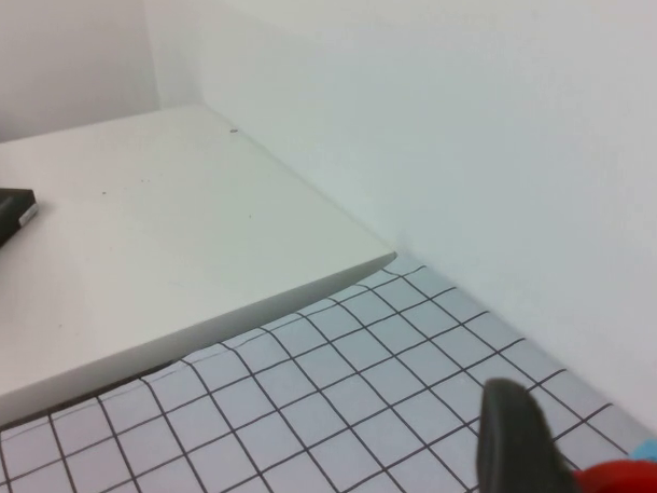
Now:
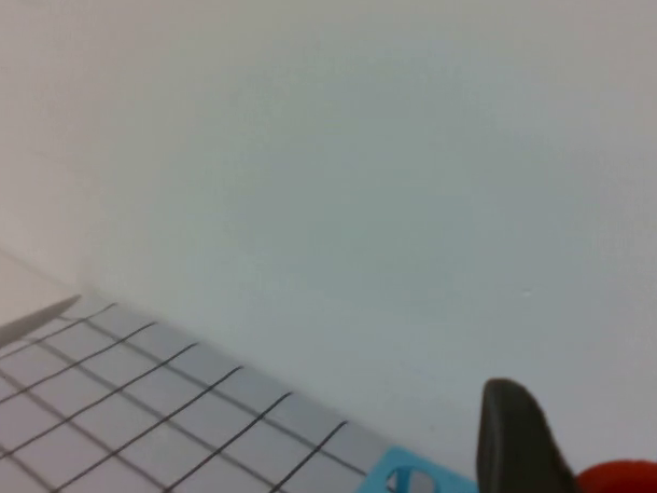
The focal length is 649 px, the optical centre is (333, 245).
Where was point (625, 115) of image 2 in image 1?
out of view
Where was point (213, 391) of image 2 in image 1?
[500, 354]
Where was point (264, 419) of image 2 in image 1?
[541, 386]
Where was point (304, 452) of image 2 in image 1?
[573, 420]
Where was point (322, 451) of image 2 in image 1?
[588, 423]
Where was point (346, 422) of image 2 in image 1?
[610, 404]
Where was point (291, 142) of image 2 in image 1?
[599, 181]
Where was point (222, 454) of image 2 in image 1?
hidden
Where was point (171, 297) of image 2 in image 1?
[472, 271]
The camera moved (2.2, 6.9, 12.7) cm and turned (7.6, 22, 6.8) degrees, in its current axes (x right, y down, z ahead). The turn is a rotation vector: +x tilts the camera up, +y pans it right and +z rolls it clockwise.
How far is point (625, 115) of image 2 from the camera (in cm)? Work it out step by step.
Same point in image 1: out of view, so can't triangulate
Depth by eye ~ 27.6 cm
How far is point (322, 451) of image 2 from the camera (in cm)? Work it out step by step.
Same point in image 1: (588, 423)
Lens distortion: small
Corrected for the turn = (588, 423) rotated by (-7.6, -22, -6.8) degrees = (355, 486)
Disparity in y = 486 - 451 = 35 px
Pixels from centre = 486 - 245 = 241 px
Depth = (focal length * move down - pixels from centre * move ahead) / disparity = (649 * 6.9 - 241 * 12.7) / 35 = (4478.1 - 3060.7) / 35 = 1417.4 / 35 = 40.5 cm
